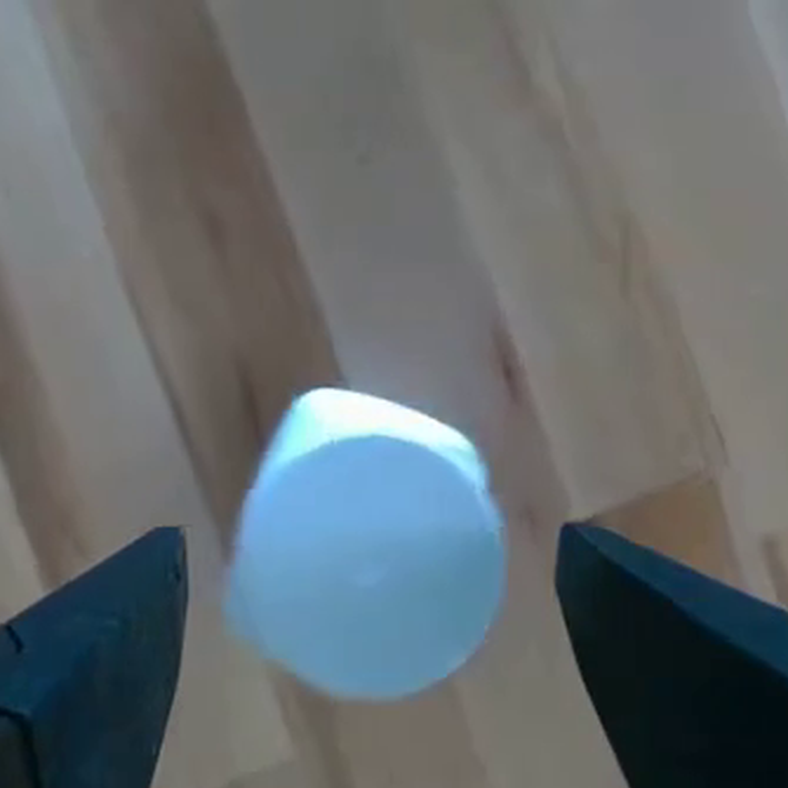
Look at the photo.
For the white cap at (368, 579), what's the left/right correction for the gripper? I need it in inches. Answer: To line the gripper up with the white cap at (368, 579), it needs to move 0.1 inches left.
